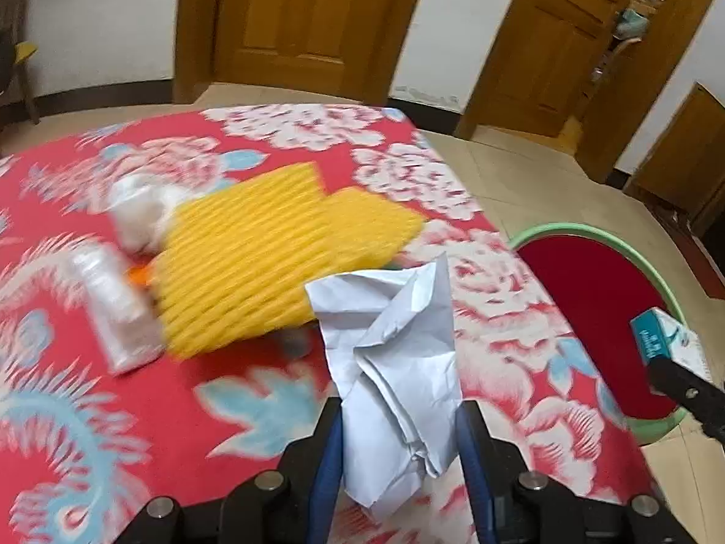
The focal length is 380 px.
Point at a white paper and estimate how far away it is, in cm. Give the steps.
Position in the image: (385, 324)
Edges: (343, 400), (458, 378)
Apparent size = √((458 − 343)² + (400 − 378)²) = 117 px
Actual size ≈ 3.8 cm
Depth = focal length × actual size / apparent size = 380 × 3.8 / 117 = 12.3 cm
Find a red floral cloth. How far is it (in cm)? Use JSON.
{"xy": [167, 426], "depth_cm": 14.1}
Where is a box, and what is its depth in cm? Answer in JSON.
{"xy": [661, 335], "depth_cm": 18.3}
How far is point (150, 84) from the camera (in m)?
1.167
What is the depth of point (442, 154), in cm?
151.0
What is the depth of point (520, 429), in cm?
19.0
